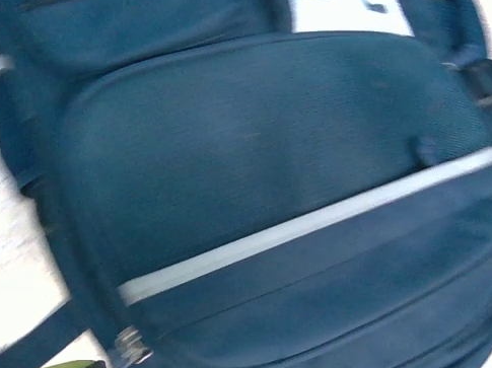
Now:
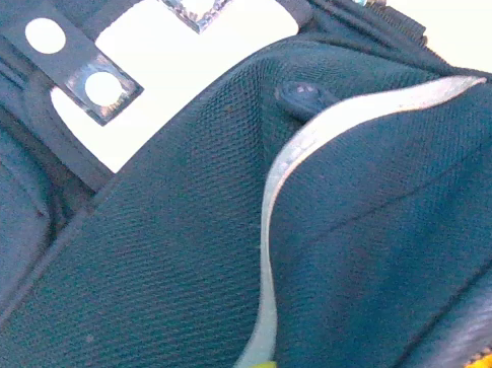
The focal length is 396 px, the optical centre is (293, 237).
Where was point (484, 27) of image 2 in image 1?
out of view
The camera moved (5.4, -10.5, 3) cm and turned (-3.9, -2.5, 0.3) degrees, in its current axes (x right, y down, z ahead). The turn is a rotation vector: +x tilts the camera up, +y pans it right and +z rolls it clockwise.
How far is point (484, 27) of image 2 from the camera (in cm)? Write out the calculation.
In image 1: out of view, so can't triangulate
Depth ≈ 34.0 cm
